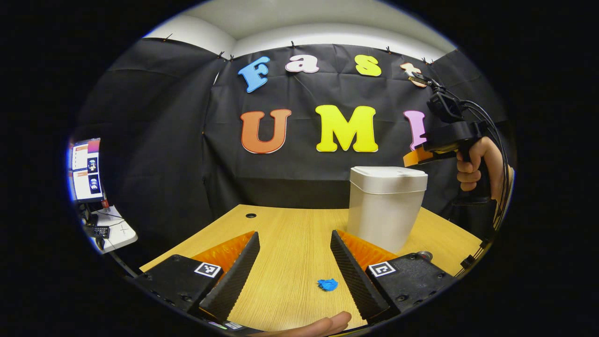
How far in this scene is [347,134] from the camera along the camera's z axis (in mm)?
719

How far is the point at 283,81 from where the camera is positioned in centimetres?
74.0

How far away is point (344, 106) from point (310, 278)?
2.773 feet

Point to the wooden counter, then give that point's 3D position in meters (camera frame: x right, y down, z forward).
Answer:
(290,243), at (-0.024, 0.258, 0.433)

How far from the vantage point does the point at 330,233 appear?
1.643 ft

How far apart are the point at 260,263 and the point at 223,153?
67.7 centimetres

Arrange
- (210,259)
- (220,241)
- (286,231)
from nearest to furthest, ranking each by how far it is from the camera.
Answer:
(210,259), (220,241), (286,231)

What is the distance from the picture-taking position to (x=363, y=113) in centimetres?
70.2

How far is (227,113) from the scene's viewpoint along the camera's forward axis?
753mm

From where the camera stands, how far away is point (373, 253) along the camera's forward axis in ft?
0.299

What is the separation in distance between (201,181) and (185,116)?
1.462 feet

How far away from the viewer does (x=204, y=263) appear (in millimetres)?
65

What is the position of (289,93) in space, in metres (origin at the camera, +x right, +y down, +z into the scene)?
(-0.044, -0.512, 0.743)

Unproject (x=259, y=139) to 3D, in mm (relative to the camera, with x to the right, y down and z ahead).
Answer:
(-202, -202, 764)

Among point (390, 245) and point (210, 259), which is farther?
point (390, 245)

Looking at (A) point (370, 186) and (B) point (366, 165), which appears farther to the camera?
(B) point (366, 165)

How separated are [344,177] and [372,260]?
67.3cm

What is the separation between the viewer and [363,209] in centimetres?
30.5
